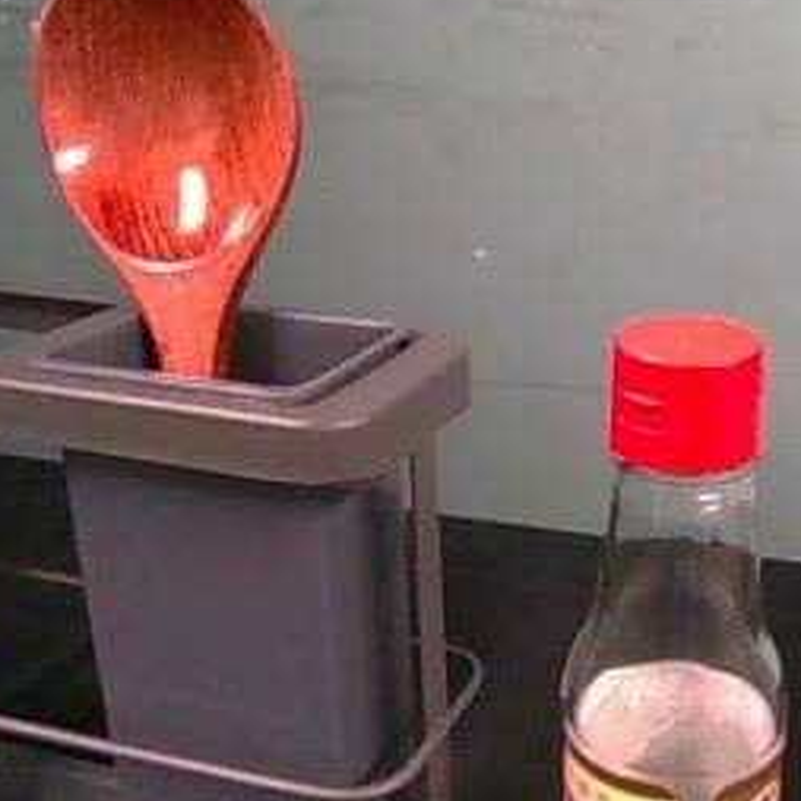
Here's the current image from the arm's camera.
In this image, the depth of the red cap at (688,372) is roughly 22.2 cm.
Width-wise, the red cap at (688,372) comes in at 2.7 cm.
